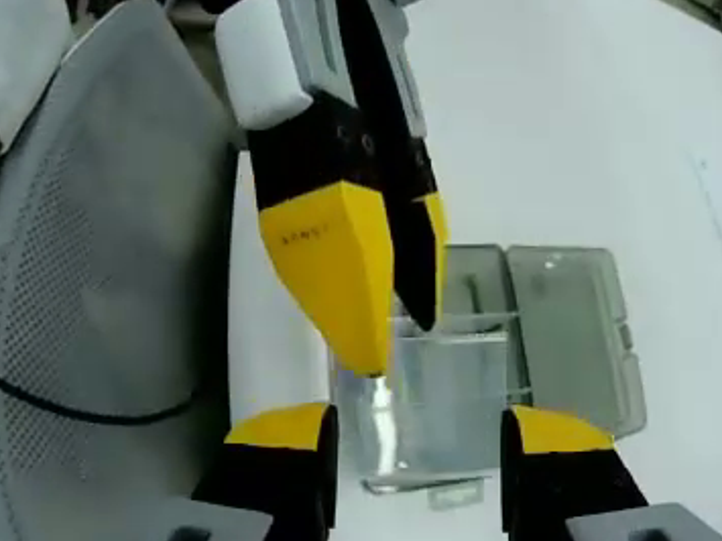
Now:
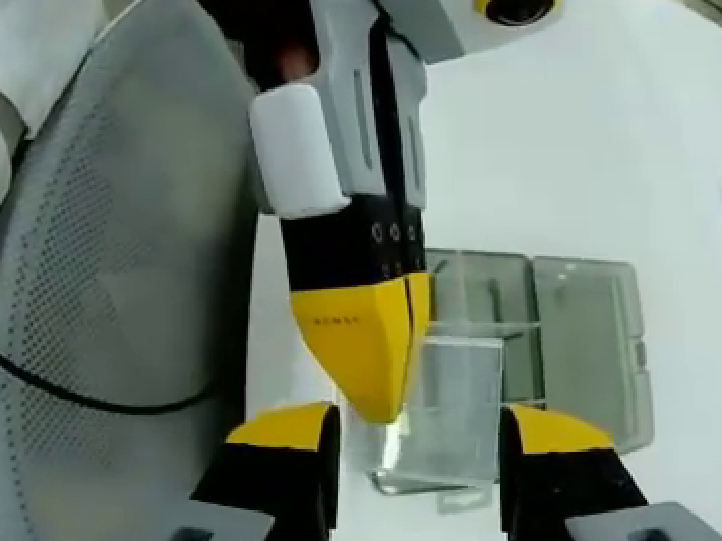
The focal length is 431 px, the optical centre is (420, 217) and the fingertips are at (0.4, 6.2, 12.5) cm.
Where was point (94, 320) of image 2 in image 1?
[75, 329]
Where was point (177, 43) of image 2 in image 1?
[146, 60]
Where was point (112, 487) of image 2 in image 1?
[100, 498]
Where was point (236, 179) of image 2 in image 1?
[211, 192]
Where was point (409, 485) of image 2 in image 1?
[403, 484]
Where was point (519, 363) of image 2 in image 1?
[502, 353]
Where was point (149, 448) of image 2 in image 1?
[135, 460]
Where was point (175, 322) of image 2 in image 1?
[156, 333]
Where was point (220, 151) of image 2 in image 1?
[193, 165]
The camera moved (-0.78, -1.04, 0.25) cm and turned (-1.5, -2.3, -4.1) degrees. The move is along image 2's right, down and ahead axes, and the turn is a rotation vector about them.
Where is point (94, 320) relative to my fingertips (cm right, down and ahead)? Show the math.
In image 1: (75, 329)
Lens distortion: significant, but it mostly cancels in the depth
Without the rotation = (75, 329) rotated by (1.5, 2.3, 4.1) degrees = (98, 290)
Shift in y = 290 - 320 = -30 px
Pixels from centre = 290 - 217 = 73 px
Depth = (focal length × move down - pixels from centre × move ahead) / shift = (431 × (-1.04) - 73 × 0.25) / (-30) = (-448.24 - 18.25) / (-30) = -466.49 / (-30) = 15.5 cm
Right of the camera ≈ -15.2 cm
Down from the camera ≈ 4.8 cm
Offset = (right, down, depth) - fingertips = (-15.2, 4.8, 15.5) - (0.4, 6.2, 12.5) = (-15.6, -1.4, 3.0) cm
Between the fingers? no
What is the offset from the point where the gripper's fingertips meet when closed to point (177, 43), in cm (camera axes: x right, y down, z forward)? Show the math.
In image 1: (146, 60)
Lens distortion: too large to triangulate
Estimated depth ≈ 22.1 cm
Right of the camera ≈ -15.0 cm
Down from the camera ≈ -10.8 cm
Offset = (right, down, depth) - fingertips = (-15.0, -10.8, 22.1) - (0.4, 6.2, 12.5) = (-15.4, -17.0, 9.6) cm
Between the fingers? no
